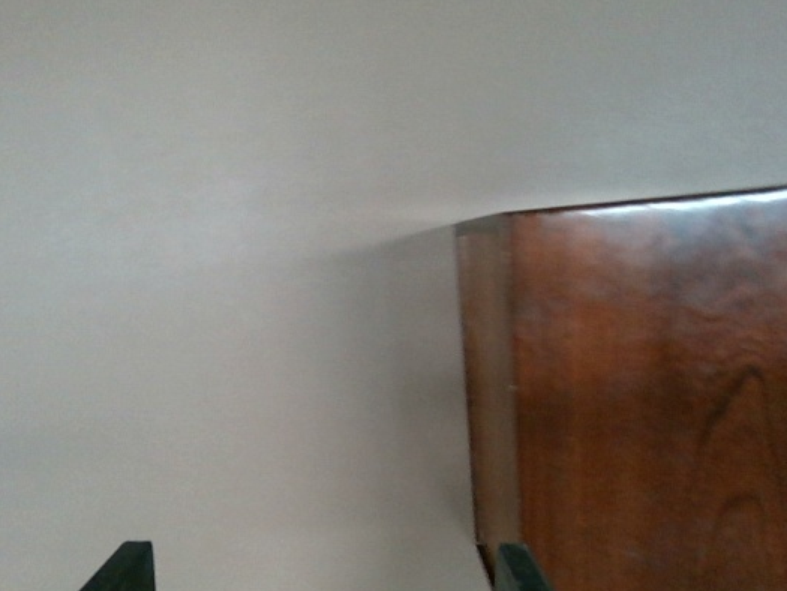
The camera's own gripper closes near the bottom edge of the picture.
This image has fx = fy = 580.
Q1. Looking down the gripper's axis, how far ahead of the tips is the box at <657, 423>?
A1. about 22.4 cm

